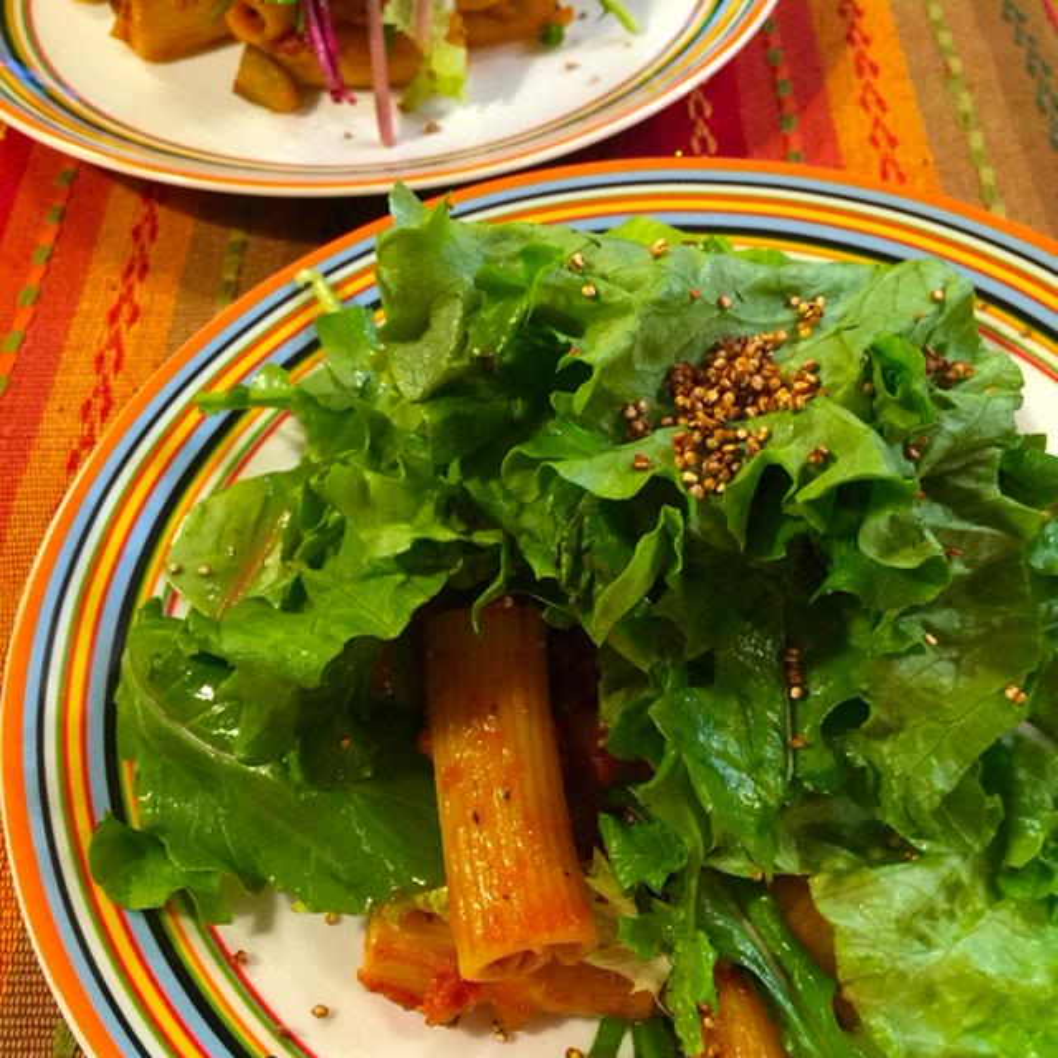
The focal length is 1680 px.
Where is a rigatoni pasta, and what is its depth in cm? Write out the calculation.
Location: (501, 794)
Edge pixels: (481, 612), (524, 969)
Size in the image = √((524 − 481)² + (969 − 612)²) = 360 px
Physical size ≈ 4.8 cm
Depth = focal length × physical size / size in the image = 1680 × 4.8 / 360 = 22.4 cm
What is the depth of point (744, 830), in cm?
21.1
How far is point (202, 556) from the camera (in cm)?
24.9
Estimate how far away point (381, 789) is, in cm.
23.4
